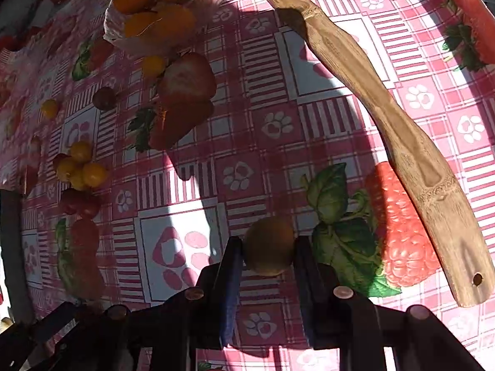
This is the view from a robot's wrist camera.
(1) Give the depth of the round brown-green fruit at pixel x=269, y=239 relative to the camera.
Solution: about 4.4 in
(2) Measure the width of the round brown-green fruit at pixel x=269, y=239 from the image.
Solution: about 0.9 in
